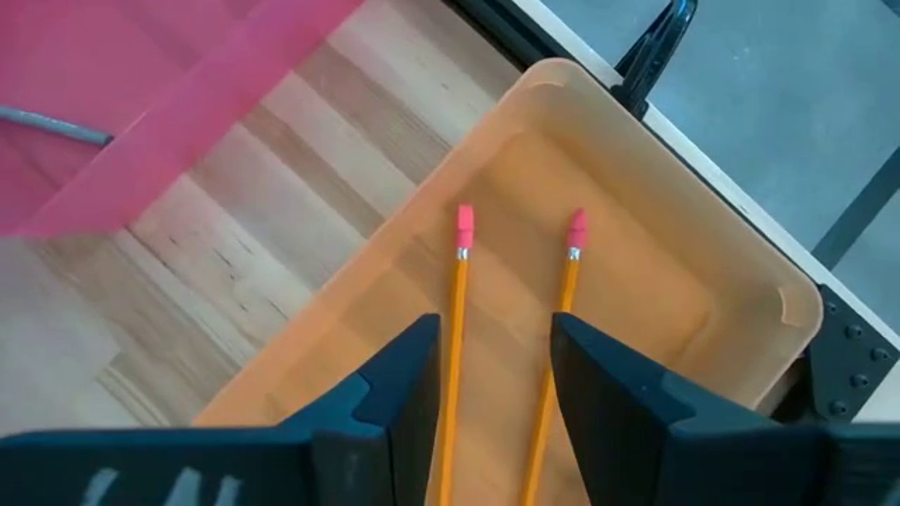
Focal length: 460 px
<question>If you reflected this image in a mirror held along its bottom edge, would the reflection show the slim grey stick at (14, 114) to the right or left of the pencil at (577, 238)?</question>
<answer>left</answer>
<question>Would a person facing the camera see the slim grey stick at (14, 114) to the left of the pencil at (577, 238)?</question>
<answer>no</answer>
